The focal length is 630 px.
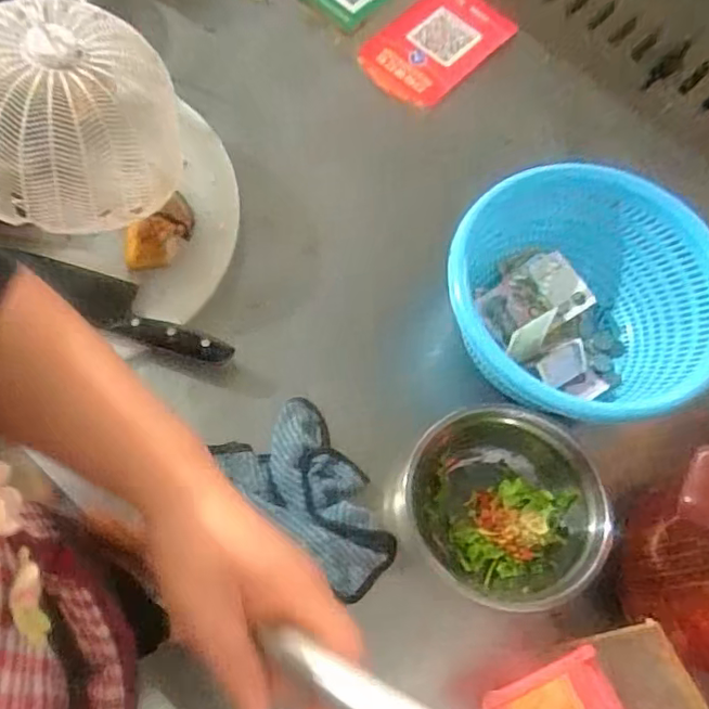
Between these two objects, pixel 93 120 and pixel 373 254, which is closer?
pixel 93 120

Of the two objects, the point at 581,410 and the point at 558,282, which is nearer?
the point at 581,410

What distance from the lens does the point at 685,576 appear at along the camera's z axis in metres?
0.510

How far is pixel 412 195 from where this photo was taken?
0.802 meters

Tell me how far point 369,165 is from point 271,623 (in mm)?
642

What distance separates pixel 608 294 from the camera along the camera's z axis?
76.8 cm

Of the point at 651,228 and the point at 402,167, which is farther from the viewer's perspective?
the point at 402,167

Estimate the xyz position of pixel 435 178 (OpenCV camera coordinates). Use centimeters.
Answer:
(8.5, -19.8, 81.0)

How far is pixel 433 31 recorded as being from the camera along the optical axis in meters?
0.904

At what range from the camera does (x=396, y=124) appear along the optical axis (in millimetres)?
836

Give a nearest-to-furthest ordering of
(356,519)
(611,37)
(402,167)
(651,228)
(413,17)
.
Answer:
(356,519) < (651,228) < (402,167) < (413,17) < (611,37)

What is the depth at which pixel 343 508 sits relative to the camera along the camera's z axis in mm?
584

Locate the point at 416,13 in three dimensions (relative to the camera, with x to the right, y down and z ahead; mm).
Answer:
(66, -423, 905)

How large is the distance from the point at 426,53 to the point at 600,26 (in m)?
1.874

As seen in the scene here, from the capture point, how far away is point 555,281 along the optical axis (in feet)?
2.395

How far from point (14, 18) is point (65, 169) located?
0.445 ft

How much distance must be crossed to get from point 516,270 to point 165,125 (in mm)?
404

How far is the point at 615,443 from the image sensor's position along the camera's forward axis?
80.4 cm

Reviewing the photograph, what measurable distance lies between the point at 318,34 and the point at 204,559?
2.593 ft

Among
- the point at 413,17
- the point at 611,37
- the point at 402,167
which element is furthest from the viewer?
the point at 611,37

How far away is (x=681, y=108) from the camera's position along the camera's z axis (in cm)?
241.2

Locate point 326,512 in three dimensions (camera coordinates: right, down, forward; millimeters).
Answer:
(-29, 151, 579)

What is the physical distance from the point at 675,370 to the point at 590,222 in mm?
176
